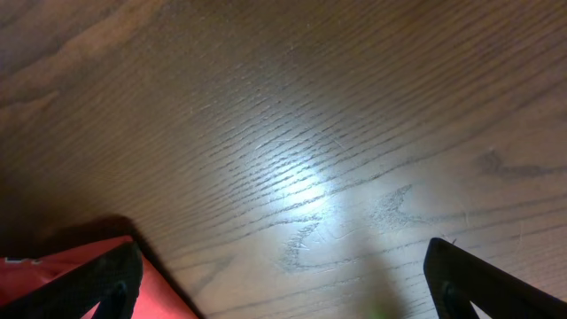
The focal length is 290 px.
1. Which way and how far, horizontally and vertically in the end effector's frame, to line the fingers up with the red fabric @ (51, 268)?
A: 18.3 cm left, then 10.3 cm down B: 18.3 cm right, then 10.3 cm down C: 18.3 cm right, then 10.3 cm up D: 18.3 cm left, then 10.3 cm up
A
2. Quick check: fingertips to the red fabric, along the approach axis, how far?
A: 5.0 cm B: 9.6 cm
B
